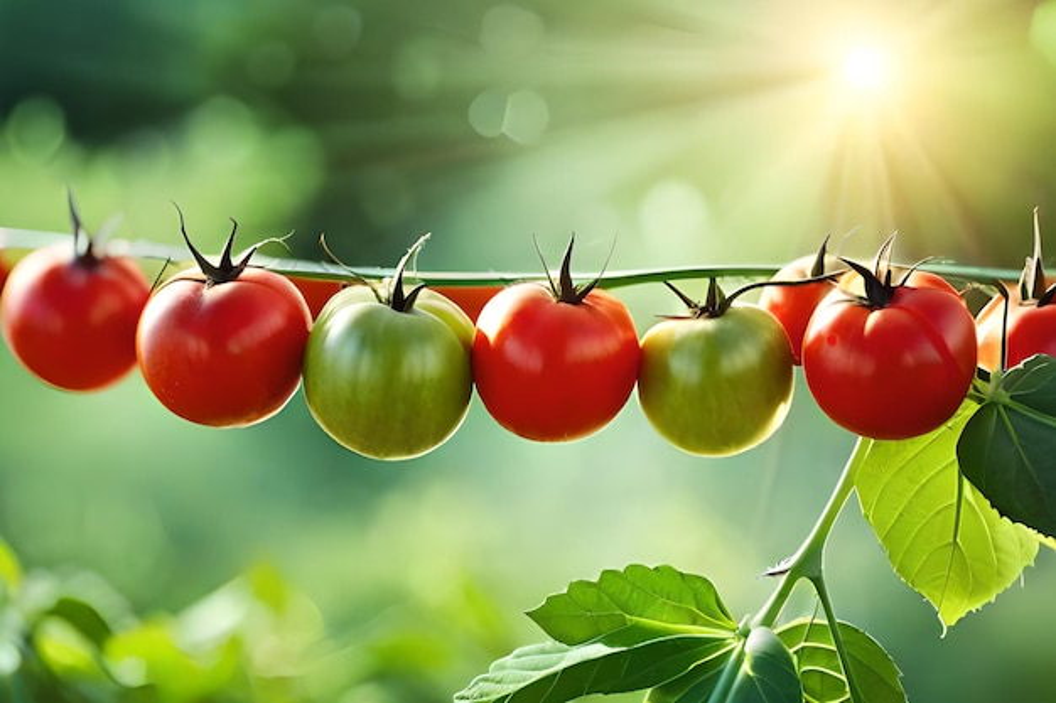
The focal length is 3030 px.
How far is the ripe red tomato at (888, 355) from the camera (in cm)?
53.5
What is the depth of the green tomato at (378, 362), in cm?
56.1
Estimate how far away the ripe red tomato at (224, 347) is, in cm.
57.1
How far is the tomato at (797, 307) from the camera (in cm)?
58.0
